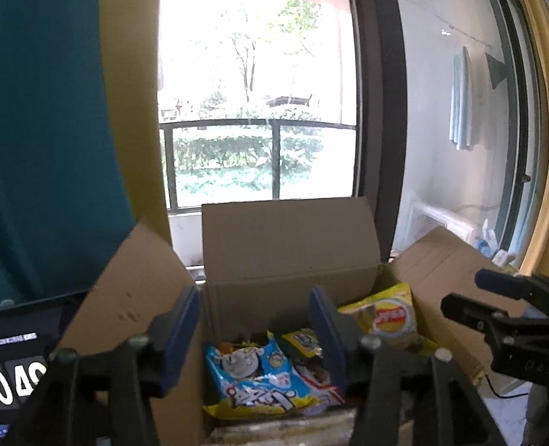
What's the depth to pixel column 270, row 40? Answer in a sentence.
From the lens, pixel column 270, row 40 is about 149 cm away.

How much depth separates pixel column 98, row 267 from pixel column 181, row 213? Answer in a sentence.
Pixel column 181, row 213 sits deeper in the scene than pixel column 98, row 267, by 150 cm.

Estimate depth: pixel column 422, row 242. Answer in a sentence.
The estimated depth of pixel column 422, row 242 from the camera is 35 cm.

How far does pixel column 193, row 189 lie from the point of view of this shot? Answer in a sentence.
The estimated depth of pixel column 193, row 189 from the camera is 173 cm.

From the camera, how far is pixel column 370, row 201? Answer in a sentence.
Pixel column 370, row 201 lies at roughly 41 cm from the camera.

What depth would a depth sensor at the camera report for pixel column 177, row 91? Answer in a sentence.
Pixel column 177, row 91 appears at a camera distance of 142 cm.

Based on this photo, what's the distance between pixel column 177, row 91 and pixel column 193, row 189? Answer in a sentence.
Pixel column 177, row 91 and pixel column 193, row 189 sit about 70 cm from each other.

